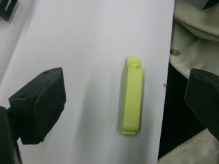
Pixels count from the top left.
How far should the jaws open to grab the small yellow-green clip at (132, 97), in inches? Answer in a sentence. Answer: Side to side, the width of the small yellow-green clip at (132, 97) is about 0.6 in.
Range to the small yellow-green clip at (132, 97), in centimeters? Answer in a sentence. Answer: Along the camera's viewing axis, the small yellow-green clip at (132, 97) is 12.4 cm out.
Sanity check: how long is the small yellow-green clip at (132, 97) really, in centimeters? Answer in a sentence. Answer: The length of the small yellow-green clip at (132, 97) is about 6.8 cm.
